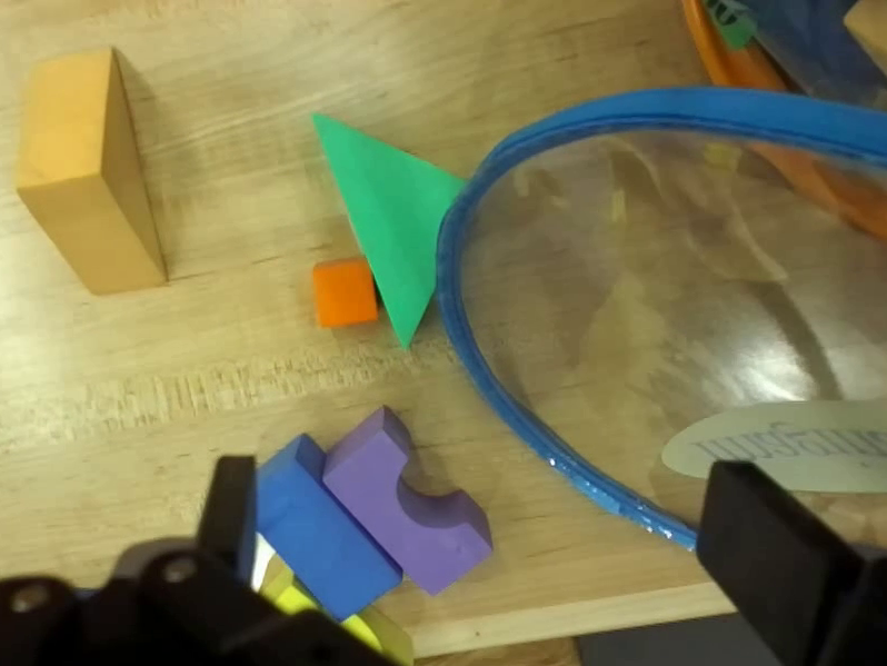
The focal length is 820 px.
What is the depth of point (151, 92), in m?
0.357
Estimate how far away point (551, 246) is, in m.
0.363
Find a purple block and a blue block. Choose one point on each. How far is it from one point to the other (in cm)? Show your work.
Purple block: at (398, 516), depth ≈ 36.0 cm
Blue block: at (331, 539), depth ≈ 36.4 cm
Difference across the image ≈ 3.1 cm
Depth difference = 36.4 - 36.0 = 0.4 cm
Distance = √(difference across the image² + depth difference²) = √(3.1² + 0.4²) = 3.1 cm
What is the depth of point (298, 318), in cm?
38.2
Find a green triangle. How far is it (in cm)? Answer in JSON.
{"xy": [392, 218], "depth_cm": 32.7}
